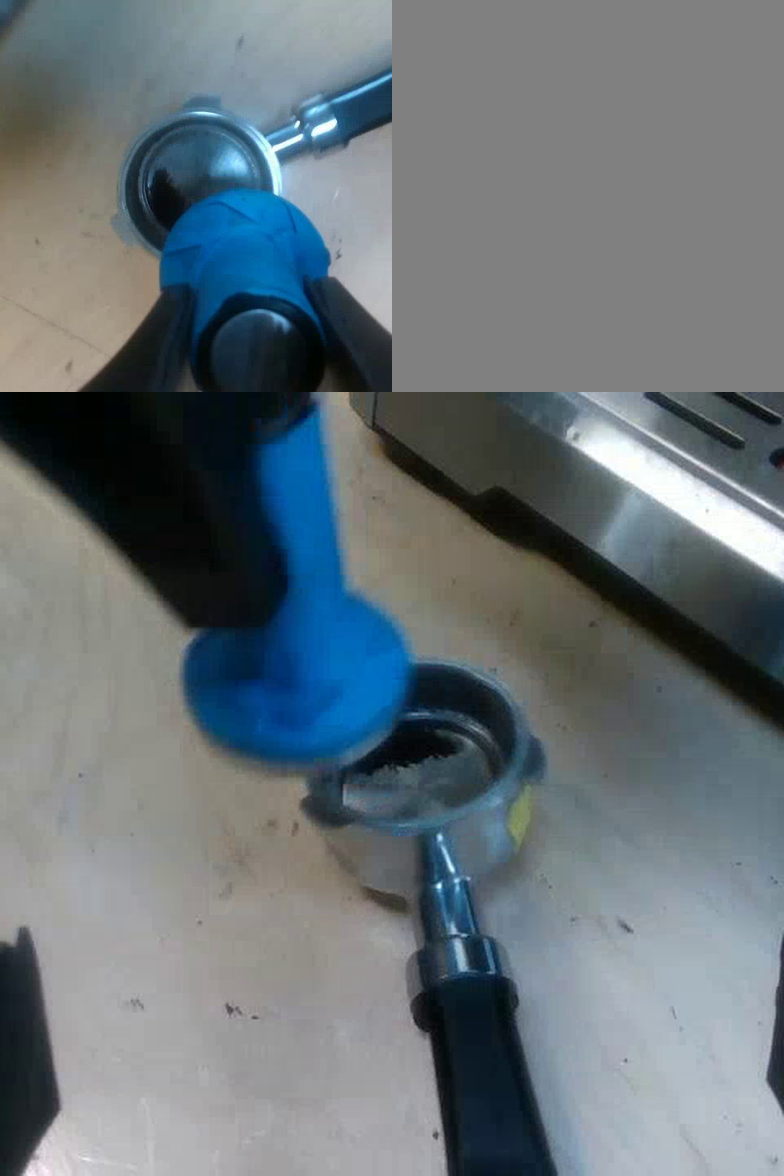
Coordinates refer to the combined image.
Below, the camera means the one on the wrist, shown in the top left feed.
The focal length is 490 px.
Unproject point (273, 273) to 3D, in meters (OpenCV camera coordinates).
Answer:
(0.015, 0.016, 0.098)

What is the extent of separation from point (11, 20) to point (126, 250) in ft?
0.341

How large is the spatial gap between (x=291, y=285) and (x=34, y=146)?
0.147 metres

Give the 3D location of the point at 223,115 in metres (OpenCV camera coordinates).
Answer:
(0.011, -0.031, 0.191)

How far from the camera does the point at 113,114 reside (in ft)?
0.693

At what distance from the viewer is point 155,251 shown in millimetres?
192

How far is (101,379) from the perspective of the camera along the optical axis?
80mm

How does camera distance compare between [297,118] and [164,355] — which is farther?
[297,118]

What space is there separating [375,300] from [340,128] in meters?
0.083

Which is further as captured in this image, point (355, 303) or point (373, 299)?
point (373, 299)

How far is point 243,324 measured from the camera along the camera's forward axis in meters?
0.087

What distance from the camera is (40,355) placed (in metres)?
0.214

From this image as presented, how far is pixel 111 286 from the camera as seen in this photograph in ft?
0.703

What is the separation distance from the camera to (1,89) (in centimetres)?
20.8

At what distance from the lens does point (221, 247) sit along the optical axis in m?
0.119

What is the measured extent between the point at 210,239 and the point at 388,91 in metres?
0.119
